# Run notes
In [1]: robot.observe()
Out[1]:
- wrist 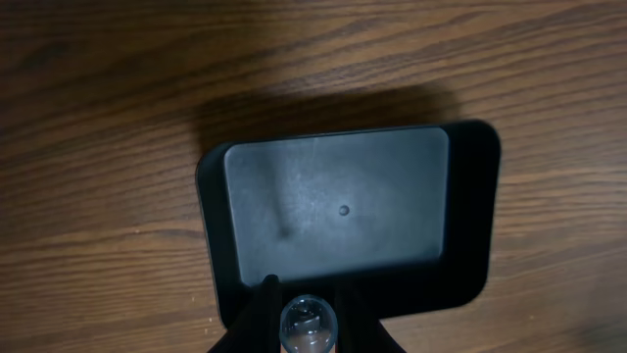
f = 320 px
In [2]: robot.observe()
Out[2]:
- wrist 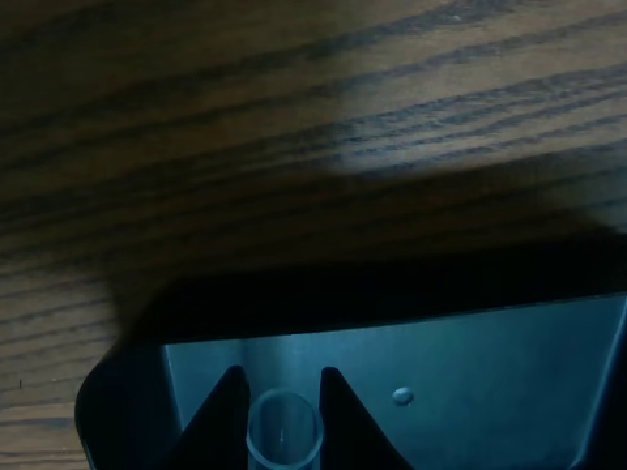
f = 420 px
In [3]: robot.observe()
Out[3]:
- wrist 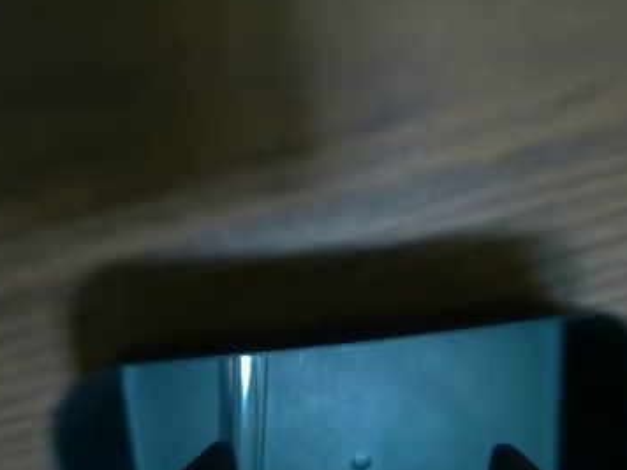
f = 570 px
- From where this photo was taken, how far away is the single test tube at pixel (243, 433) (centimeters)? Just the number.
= 20.8
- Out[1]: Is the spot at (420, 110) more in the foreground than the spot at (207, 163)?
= No
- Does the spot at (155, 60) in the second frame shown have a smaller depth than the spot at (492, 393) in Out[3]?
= Yes
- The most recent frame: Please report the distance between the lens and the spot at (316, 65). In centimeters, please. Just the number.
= 19.5
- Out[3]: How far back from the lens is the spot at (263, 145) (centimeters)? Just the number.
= 19.6
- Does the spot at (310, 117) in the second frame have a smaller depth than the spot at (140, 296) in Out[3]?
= Yes
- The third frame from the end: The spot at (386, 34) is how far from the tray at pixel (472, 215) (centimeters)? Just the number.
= 13.8
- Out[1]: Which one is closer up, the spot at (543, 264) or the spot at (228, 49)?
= spot at (228, 49)
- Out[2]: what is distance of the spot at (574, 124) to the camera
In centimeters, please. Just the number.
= 13.1
